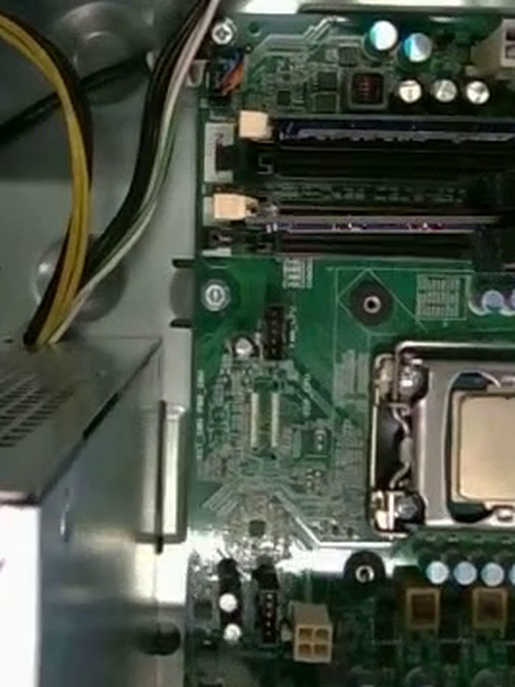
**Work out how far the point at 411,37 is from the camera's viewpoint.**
About 8 inches.

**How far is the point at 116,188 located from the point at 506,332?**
About 5 inches.

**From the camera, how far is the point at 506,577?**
About 9 inches.

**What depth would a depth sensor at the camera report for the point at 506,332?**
About 8 inches.

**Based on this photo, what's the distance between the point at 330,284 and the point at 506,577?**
About 4 inches.

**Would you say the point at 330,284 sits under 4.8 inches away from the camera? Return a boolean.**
False

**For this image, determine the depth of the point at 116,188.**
About 8 inches.

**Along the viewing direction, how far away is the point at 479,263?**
About 6 inches.

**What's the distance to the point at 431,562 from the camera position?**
About 9 inches.

